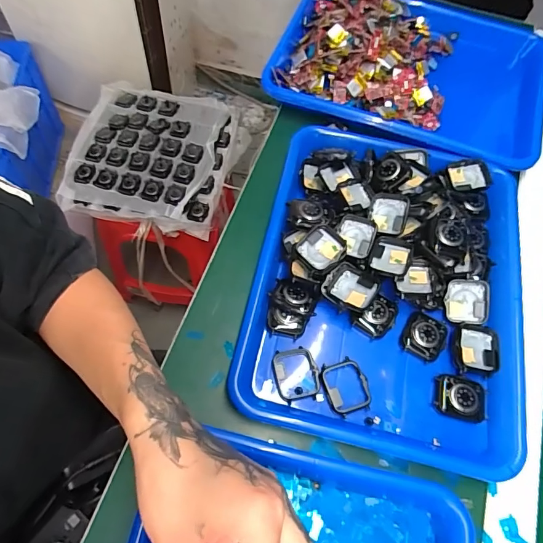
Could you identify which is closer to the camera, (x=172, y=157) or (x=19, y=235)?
(x=19, y=235)

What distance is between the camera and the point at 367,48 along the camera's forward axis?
0.49m

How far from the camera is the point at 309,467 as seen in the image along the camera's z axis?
1.030 feet

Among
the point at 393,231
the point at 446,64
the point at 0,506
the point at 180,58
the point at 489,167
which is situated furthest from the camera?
the point at 180,58

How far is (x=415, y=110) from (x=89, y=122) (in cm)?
67.4

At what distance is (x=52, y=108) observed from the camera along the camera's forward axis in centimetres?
131.9

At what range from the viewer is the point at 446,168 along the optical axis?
46.1cm

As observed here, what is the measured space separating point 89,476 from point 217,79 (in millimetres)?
1416

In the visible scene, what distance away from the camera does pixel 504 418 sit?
35.2cm

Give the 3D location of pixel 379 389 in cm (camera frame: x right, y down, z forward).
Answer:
(9.9, 11.0, 36.9)

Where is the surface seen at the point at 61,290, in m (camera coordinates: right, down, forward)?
(-0.183, 0.017, 0.330)

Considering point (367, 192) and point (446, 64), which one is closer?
point (367, 192)

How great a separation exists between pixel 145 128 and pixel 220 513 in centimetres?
81.6

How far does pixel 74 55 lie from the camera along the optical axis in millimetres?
1158

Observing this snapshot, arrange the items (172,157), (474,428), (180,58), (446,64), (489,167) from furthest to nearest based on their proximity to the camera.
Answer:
(180,58) → (172,157) → (446,64) → (489,167) → (474,428)

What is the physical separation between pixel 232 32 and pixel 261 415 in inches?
54.00

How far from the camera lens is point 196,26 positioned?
1.38 meters

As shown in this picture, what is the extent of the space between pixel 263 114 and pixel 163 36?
0.42 metres

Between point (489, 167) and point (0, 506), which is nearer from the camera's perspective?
point (0, 506)

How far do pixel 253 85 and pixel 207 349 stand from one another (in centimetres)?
131.6

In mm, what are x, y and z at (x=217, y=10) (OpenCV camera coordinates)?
(-179, -836, 1317)

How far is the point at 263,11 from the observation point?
124.4 cm

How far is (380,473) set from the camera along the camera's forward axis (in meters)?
0.31
